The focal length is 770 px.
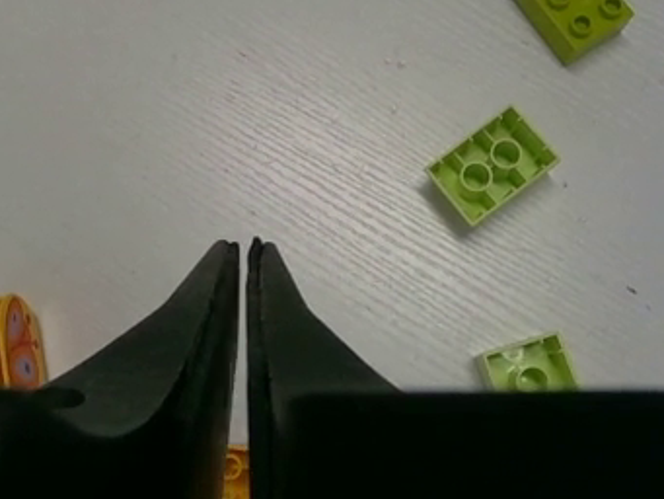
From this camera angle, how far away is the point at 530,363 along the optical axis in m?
0.310

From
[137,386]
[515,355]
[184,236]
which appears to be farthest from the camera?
[184,236]

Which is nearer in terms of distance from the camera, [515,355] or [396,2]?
[515,355]

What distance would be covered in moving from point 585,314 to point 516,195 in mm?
57

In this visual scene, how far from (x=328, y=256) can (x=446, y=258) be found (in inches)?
2.03

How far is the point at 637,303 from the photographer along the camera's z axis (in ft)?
1.088

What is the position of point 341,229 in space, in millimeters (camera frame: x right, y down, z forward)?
(4, -9, 341)

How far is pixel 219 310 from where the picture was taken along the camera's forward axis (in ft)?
0.359

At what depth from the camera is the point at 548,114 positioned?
1.137 ft

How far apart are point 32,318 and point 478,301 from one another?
193 millimetres

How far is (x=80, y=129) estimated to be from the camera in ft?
1.159

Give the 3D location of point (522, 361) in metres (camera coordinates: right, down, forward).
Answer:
(0.076, 0.044, 0.316)

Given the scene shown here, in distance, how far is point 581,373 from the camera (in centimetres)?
32.8

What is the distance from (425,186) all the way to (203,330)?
253mm

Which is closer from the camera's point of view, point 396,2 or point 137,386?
point 137,386

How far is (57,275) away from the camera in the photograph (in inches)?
13.47

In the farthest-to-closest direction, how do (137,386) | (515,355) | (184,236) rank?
1. (184,236)
2. (515,355)
3. (137,386)

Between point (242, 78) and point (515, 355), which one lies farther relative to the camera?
point (242, 78)

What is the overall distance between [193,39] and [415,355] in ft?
0.589

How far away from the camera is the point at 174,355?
0.294 feet

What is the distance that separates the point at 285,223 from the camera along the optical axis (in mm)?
342

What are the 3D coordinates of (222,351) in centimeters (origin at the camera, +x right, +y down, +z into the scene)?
(-1.4, 1.3, 9.6)

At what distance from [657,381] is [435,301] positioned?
9.4cm
